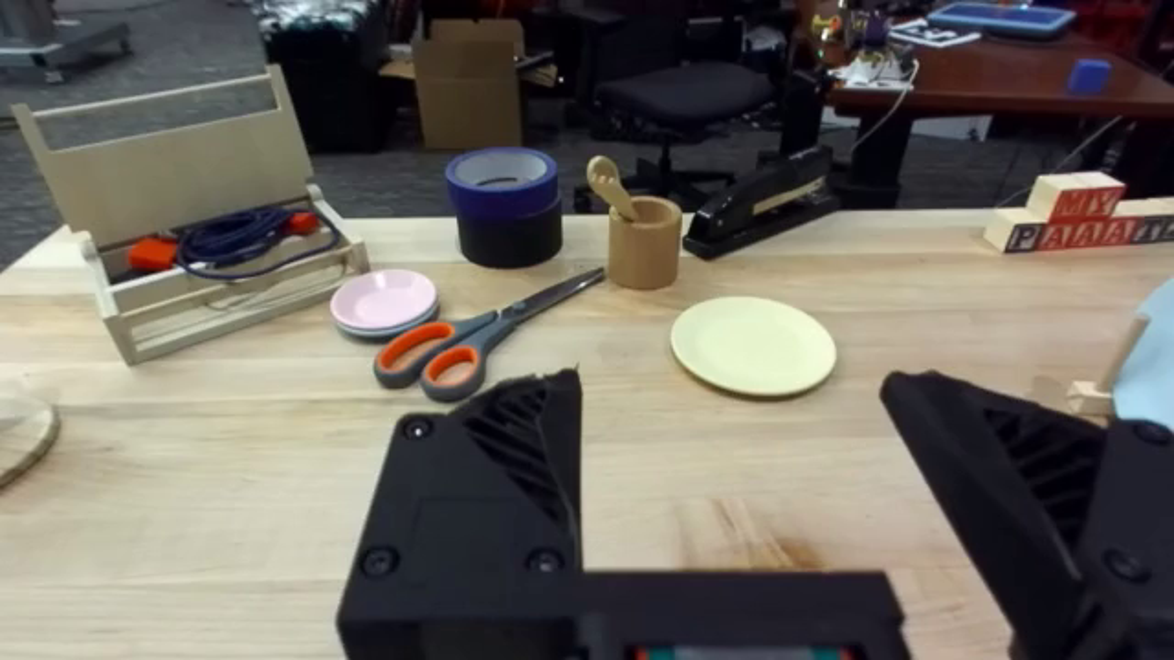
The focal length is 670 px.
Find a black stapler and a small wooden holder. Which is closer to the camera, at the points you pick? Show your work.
Black stapler: pixel (780, 198), depth ≈ 62.1 cm
Small wooden holder: pixel (646, 239), depth ≈ 52.1 cm
Comparison: 52.1 < 62.1
Closer to the camera: small wooden holder
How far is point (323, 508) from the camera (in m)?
0.371
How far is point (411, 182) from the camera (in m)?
2.811
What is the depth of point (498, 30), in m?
3.058
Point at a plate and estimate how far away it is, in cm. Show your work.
Pixel: (753, 345)
Edges: (672, 346), (833, 346)
Size in the image = 833 − 672 = 161 px
Actual size ≈ 11.4 cm
Distance = focal length × actual size ÷ size in the image = 670 × 11.4 ÷ 161 = 47.4 cm
